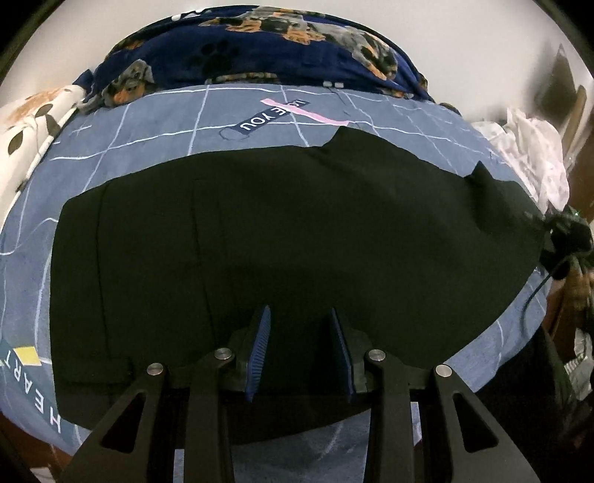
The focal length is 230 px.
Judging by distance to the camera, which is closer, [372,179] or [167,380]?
[167,380]

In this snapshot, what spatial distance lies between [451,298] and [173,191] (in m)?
0.21

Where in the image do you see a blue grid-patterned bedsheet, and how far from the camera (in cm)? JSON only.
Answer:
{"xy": [149, 126], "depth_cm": 21.1}

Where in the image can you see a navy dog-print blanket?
[260,41]

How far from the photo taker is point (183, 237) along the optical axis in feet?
0.38

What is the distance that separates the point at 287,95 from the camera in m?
0.30

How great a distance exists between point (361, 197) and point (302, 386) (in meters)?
0.13

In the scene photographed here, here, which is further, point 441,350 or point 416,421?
point 441,350

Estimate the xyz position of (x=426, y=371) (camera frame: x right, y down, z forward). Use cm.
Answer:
(4.7, 4.4, 6.6)

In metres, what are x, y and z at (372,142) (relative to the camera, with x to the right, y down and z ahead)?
(0.078, -0.114, 0.211)

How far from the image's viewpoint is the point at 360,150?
0.20 meters

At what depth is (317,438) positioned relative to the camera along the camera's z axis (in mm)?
91

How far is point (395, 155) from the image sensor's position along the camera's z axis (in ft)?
0.69

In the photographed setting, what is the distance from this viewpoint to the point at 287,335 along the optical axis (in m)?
0.11

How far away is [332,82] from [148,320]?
461 mm

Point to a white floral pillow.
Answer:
(30, 126)

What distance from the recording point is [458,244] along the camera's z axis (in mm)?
165

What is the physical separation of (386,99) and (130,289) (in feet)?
1.73

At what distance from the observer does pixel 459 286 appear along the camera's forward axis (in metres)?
0.15

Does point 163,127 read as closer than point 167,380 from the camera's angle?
No
